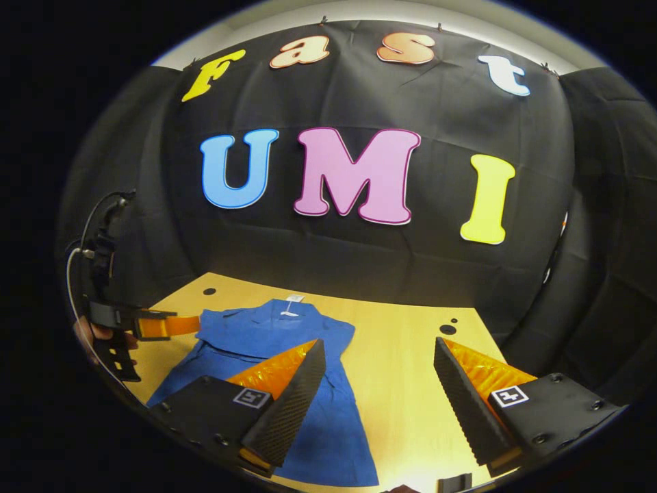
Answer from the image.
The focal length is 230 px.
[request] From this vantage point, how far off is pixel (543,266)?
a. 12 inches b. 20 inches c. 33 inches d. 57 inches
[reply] b
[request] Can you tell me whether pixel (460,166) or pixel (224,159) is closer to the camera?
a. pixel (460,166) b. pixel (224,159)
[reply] a
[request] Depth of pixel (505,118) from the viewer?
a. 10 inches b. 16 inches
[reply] b
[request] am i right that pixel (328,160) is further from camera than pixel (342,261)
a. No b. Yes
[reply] a
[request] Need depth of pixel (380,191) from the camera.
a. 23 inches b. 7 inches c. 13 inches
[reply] a
